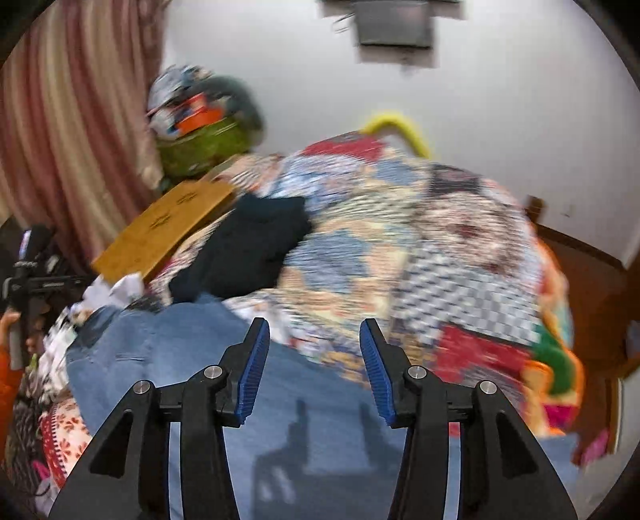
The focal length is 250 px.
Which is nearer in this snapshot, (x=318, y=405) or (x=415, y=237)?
(x=318, y=405)

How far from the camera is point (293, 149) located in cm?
158.4

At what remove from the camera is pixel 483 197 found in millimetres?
447

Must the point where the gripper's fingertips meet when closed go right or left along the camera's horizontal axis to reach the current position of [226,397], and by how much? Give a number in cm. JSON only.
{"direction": "left", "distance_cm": 2.9}

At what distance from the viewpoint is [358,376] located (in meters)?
0.240

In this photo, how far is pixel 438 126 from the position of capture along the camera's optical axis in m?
1.084

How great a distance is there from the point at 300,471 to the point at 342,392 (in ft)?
0.284

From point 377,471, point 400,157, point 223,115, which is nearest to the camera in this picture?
point 377,471

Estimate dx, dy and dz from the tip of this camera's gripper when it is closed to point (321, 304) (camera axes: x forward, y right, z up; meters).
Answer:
(0.197, 0.011, -0.015)

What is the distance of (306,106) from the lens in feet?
4.329

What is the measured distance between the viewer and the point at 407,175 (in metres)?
0.590

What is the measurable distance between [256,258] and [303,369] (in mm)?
210

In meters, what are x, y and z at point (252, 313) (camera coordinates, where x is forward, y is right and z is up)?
(0.299, -0.075, -0.060)

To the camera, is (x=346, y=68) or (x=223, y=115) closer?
(x=346, y=68)

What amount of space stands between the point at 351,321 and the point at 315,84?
1.454 meters

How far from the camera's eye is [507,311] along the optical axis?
29.0 cm

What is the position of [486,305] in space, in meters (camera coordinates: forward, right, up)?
(0.319, 0.277, -0.064)

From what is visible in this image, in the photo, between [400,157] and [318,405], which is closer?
[318,405]

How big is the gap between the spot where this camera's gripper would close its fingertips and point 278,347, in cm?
12.5

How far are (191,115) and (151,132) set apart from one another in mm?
497

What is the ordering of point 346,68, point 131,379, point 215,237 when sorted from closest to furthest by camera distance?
point 131,379
point 215,237
point 346,68

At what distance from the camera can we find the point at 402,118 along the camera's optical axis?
1146 mm

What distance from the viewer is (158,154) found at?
1448 mm

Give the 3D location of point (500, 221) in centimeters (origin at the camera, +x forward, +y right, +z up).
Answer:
(39.4, 38.6, 9.2)

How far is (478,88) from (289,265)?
53.45 inches

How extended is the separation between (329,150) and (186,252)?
0.489 meters

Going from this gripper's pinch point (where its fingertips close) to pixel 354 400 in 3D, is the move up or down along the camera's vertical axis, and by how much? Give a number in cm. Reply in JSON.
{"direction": "down", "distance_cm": 9.0}
